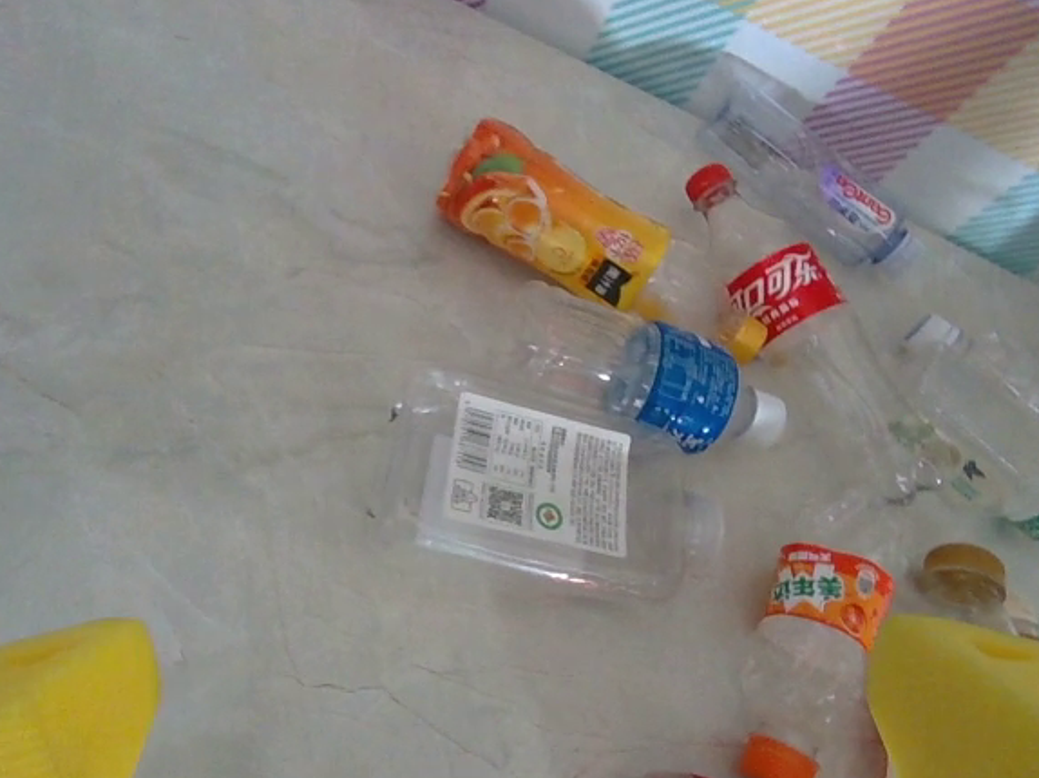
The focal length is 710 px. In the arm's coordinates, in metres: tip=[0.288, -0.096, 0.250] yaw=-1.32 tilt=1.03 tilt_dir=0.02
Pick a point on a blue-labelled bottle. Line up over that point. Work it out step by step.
Blue-labelled bottle: pixel (683, 386)
Where the gripper would land: (297, 754)
Offset right in the picture ≈ 0.155 m
Offset up in the picture ≈ 0.162 m
Picture right, in the arm's axes = (cos(yaw), sin(yaw)) = (cos(-1.32), sin(-1.32)) = (0.248, -0.969)
Picture up, in the arm's axes = (-sin(yaw), cos(yaw)) = (0.969, 0.248)
Move = offset right · picture right + offset up · picture up = 0.155 · (0.248, -0.969) + 0.162 · (0.969, 0.248) = (0.195, -0.110) m
Target = tip + move = (0.288, -0.096) + (0.195, -0.110) = (0.483, -0.206) m
Distance to move = √(0.195² + (-0.110)²) = 0.224 m
Already lined up (within 0.02 m)? 0.224 ≥ 0.02, so no
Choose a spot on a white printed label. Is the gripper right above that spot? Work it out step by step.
White printed label: pixel (542, 494)
Where the gripper would land: (297, 754)
Offset right in the picture ≈ 0.084 m
Offset up in the picture ≈ 0.100 m
Picture right, in the arm's axes = (cos(yaw), sin(yaw)) = (cos(-1.32), sin(-1.32)) = (0.248, -0.969)
Picture up, in the arm's axes = (-sin(yaw), cos(yaw)) = (0.969, 0.248)
Move = offset right · picture right + offset up · picture up = 0.084 · (0.248, -0.969) + 0.100 · (0.969, 0.248) = (0.118, -0.057) m
Target = tip + move = (0.288, -0.096) + (0.118, -0.057) = (0.406, -0.153) m
Distance to move = √(0.118² + (-0.057)²) = 0.131 m
Lined up (within 0.02 m)? 0.131 ≥ 0.02, so no
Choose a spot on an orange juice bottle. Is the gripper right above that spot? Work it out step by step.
Orange juice bottle: pixel (542, 225)
Where the gripper would land: (297, 754)
Offset right in the picture ≈ 0.087 m
Offset up in the picture ≈ 0.254 m
Picture right, in the arm's axes = (cos(yaw), sin(yaw)) = (cos(-1.32), sin(-1.32)) = (0.248, -0.969)
Picture up, in the arm's axes = (-sin(yaw), cos(yaw)) = (0.969, 0.248)
Move = offset right · picture right + offset up · picture up = 0.087 · (0.248, -0.969) + 0.254 · (0.969, 0.248) = (0.268, -0.021) m
Target = tip + move = (0.288, -0.096) + (0.268, -0.021) = (0.556, -0.117) m
Distance to move = √(0.268² + (-0.021)²) = 0.269 m
Lined up (within 0.02 m)? 0.269 ≥ 0.02, so no
